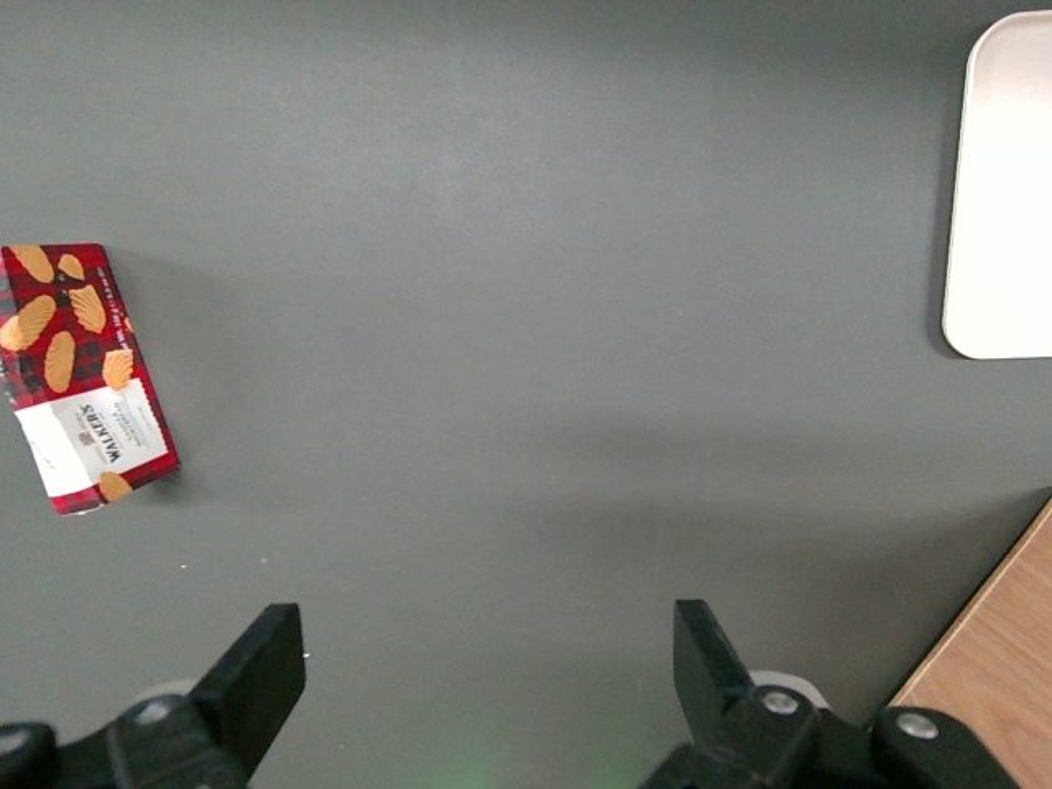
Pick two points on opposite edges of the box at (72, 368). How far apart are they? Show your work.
Actual size ≈ 20.9 cm
Opposite edges: (29, 245), (118, 498)
Size in the image = √((118 − 29)² + (498 − 245)²) = 268 px
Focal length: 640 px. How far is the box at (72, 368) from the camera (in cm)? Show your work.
Distance from the camera = focal length × actual size / size in the image = 640 × 20.9 / 268 = 49.9 cm
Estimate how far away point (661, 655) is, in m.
0.624
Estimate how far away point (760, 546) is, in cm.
59.4
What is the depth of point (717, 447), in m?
0.575
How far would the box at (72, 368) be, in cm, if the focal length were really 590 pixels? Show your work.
Distance from the camera = focal length × actual size / size in the image = 590 × 20.9 / 268 = 46.0 cm
